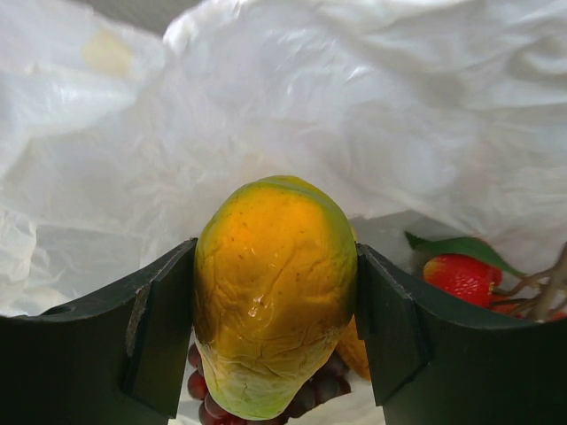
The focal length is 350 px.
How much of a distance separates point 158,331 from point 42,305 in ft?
0.780

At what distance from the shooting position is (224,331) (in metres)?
0.105

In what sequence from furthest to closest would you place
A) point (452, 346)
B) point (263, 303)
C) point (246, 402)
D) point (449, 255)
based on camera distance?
1. point (449, 255)
2. point (246, 402)
3. point (263, 303)
4. point (452, 346)

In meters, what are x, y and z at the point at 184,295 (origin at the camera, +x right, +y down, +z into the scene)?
(-0.034, 0.028, 0.116)

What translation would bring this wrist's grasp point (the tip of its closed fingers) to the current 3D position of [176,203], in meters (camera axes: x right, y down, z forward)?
(-0.090, -0.025, 0.147)

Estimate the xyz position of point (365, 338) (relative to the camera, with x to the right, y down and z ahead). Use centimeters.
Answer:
(3.0, 4.7, 12.7)

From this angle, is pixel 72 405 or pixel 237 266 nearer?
pixel 72 405

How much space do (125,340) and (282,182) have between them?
0.067 m

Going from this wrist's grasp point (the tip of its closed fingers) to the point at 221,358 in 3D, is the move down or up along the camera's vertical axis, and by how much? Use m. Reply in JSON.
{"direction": "down", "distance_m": 0.028}

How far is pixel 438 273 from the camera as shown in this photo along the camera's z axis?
0.204 metres

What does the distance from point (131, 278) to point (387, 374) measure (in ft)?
0.260

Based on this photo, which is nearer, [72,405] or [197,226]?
[72,405]

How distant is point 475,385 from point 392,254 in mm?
204

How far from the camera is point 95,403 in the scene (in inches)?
2.66

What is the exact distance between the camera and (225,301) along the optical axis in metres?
0.104

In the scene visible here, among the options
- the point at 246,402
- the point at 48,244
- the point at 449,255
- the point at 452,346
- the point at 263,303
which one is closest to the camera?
the point at 452,346

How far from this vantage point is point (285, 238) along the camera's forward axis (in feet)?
0.335

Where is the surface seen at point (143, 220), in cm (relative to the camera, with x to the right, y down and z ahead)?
(-12.4, 0.7, 30.2)

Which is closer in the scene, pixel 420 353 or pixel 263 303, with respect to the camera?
pixel 420 353

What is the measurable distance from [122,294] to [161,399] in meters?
0.033

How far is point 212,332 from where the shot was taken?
0.356 ft

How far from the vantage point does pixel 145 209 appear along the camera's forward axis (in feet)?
0.987

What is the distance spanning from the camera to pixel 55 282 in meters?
0.284

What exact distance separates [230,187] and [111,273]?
0.413ft

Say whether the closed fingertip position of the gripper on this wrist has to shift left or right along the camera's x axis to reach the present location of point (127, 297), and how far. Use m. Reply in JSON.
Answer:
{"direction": "left", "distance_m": 0.036}

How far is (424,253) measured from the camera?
0.243 metres

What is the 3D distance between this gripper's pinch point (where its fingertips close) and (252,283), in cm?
4.9
